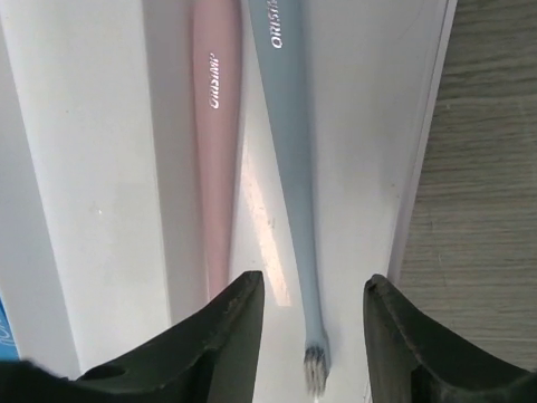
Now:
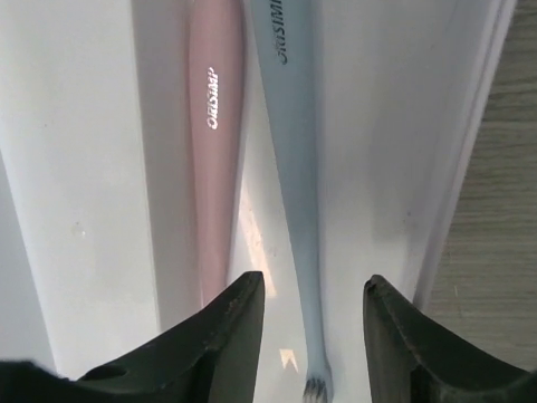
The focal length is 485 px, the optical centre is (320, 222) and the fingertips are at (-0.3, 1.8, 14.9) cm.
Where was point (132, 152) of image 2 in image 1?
[143, 134]
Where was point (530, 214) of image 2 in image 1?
[504, 184]
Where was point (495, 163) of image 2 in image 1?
[469, 136]
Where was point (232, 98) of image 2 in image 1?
[232, 82]
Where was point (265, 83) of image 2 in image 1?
[261, 65]
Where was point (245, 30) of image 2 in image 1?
[241, 20]
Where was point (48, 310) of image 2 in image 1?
[68, 291]
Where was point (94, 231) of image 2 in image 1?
[109, 211]
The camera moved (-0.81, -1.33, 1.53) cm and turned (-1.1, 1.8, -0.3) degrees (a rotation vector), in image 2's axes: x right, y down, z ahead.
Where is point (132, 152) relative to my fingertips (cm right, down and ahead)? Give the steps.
In image 1: (143, 134)
Lens distortion: small
With the camera's turn undone = (143, 134) rotated by (1.1, -1.8, 0.3) degrees = (125, 122)
Parallax in y = 122 − 152 = -30 px
Pixels from centre = 122 − 222 = -100 px
Depth = (focal length × move down − pixels from centre × move ahead) ÷ parallax = (485 × (-1.33) − (-100) × 1.53) ÷ (-30) = (-645.05 − (-153)) ÷ (-30) = -492.05 ÷ (-30) = 16.4 cm
Right of the camera = (x − centre x) × depth ÷ focal length = (132 − 320) × 16.4 ÷ 485 = -6.4 cm
Down from the camera = (y − centre y) × depth ÷ focal length = (152 − 222) × 16.4 ÷ 485 = -2.4 cm
From the fingertips = (right, down, depth) − fingertips = (-6.4, -2.4, 16.4) − (-0.3, 1.8, 14.9) = (-6.1, -4.2, 1.5) cm
Between the fingers? no
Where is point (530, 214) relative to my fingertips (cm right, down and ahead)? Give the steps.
In image 1: (504, 184)
Lens distortion: small
With the camera's turn undone = (504, 184) rotated by (1.1, -1.8, 0.3) degrees = (487, 176)
Parallax in x = 487 − 530 = -43 px
Pixels from centre = 487 − 320 = 167 px
Depth = (focal length × move right − pixels from centre × move ahead) ÷ parallax = (485 × (-0.81) − 167 × 1.53) ÷ (-43) = (-392.85 − 255.51) ÷ (-43) = -648.36 ÷ (-43) = 15.1 cm
Right of the camera = (x − centre x) × depth ÷ focal length = (530 − 320) × 15.1 ÷ 485 = 6.5 cm
Down from the camera = (y − centre y) × depth ÷ focal length = (214 − 222) × 15.1 ÷ 485 = -0.2 cm
From the fingertips = (right, down, depth) − fingertips = (6.5, -0.2, 15.1) − (-0.3, 1.8, 14.9) = (6.8, -2.0, 0.2) cm
Between the fingers? no
